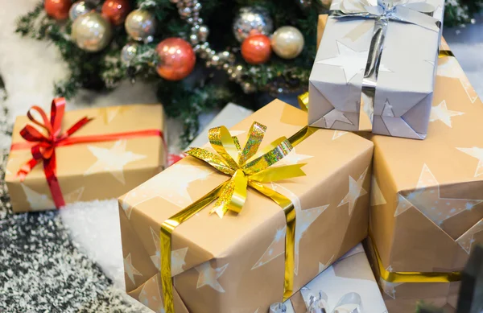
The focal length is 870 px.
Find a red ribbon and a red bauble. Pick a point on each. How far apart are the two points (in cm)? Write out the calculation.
Red ribbon: at (60, 139), depth ~ 131.4 cm
Red bauble: at (175, 59), depth ~ 131.4 cm
Difference across the image ~ 21.2 cm
Depth difference = 131.4 - 131.4 = 0.0 cm
Straight-line distance = sqrt(difference across the image**2 + depth difference**2) = sqrt(21.2**2 + 0.0**2) = 21.2 cm
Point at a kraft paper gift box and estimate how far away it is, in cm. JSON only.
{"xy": [91, 156], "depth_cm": 128.8}
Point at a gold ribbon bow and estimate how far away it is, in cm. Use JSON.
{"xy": [245, 164], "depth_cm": 103.2}
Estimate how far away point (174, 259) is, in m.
0.99
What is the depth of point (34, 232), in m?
1.26
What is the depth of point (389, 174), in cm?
102.8
